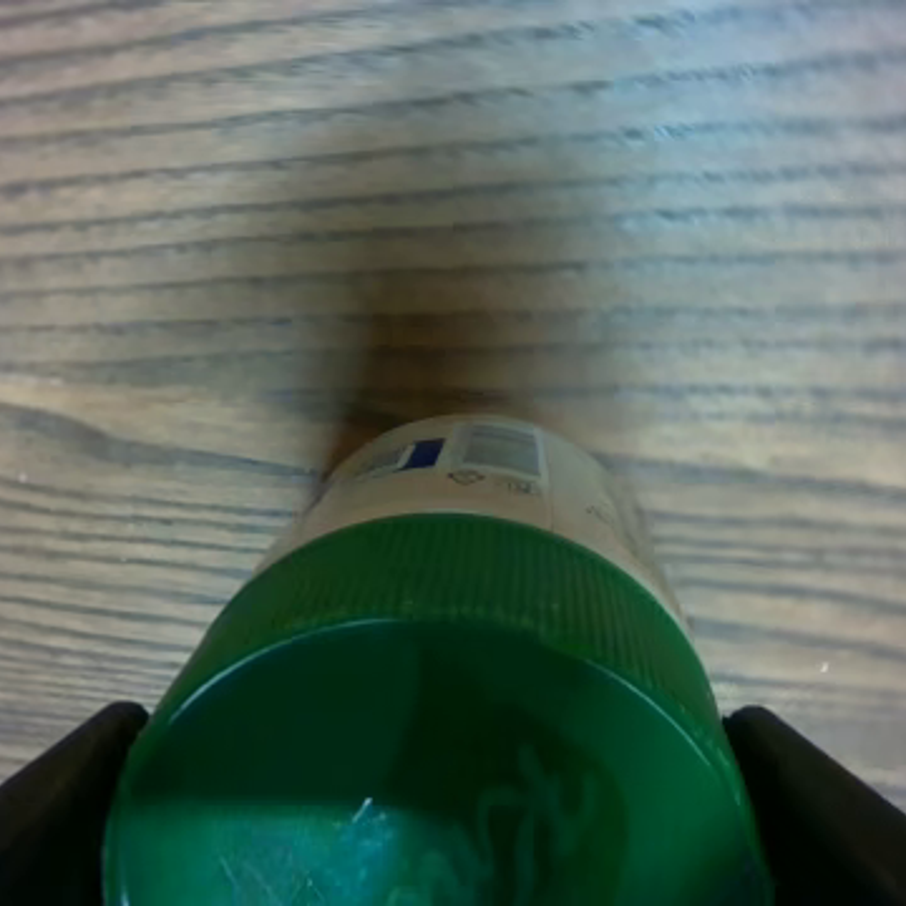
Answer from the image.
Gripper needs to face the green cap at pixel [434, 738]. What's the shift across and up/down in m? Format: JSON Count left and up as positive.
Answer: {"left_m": 0.001, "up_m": 0.020}
